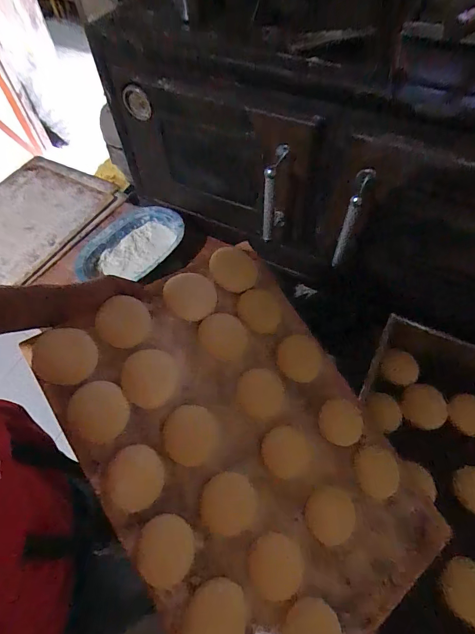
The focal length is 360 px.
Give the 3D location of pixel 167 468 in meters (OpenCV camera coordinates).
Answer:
(-0.099, 0.214, 0.514)

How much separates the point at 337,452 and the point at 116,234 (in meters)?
0.890

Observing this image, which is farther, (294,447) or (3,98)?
(3,98)

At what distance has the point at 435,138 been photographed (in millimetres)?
649

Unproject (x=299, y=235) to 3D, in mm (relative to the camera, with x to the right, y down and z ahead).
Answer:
(167, -221, 971)

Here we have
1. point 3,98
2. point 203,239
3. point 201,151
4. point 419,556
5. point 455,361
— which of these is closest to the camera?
point 419,556

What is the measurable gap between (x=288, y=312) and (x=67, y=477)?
44.8cm

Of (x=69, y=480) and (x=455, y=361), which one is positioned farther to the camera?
(x=455, y=361)

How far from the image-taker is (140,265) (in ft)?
3.668

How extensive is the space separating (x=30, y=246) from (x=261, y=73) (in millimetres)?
887

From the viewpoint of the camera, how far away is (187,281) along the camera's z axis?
1.972 ft

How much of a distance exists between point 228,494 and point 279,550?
10.1 cm

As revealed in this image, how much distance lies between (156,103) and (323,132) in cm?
43.2

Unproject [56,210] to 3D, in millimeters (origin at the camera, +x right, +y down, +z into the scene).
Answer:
(-632, -372, 1236)

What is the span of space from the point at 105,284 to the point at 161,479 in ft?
1.007

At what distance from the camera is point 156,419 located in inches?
20.60

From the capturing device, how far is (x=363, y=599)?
0.521 meters

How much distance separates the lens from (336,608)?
502 mm

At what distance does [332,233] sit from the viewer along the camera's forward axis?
934 mm

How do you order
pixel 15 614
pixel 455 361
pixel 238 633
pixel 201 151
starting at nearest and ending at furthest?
pixel 15 614
pixel 238 633
pixel 455 361
pixel 201 151

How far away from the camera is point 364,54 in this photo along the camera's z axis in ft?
2.555

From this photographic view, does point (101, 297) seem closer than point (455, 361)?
Yes

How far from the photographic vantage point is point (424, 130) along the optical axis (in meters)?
0.644
